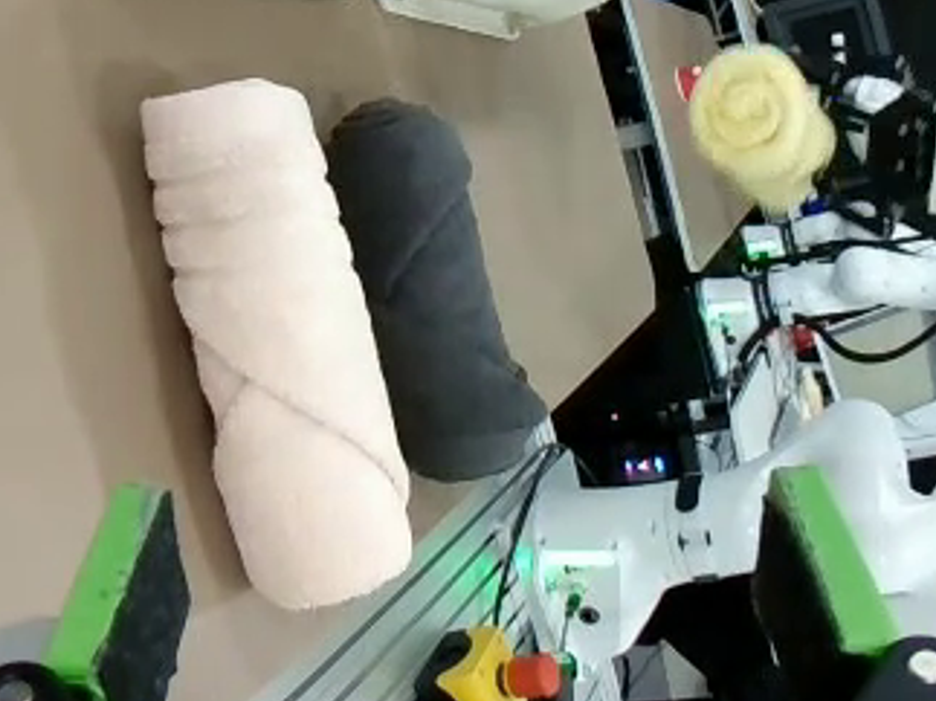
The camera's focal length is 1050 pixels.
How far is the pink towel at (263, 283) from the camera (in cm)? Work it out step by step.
Physical size ≈ 20.9 cm
Endpoints: (216, 89), (341, 598)
Size in pixels = √((341 - 216)² + (598 - 89)²) = 524 px
Distance = focal length · physical size / size in pixels = 1050 · 20.9 / 524 = 41.9 cm
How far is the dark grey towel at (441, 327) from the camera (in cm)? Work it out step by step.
Physical size ≈ 20.6 cm
Endpoints: (371, 103), (488, 473)
Size in pixels = √((488 - 371)² + (473 - 103)²) = 388 px
Distance = focal length · physical size / size in pixels = 1050 · 20.6 / 388 = 55.7 cm
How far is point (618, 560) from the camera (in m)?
1.016
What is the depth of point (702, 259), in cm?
209.4
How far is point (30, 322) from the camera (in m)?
0.355
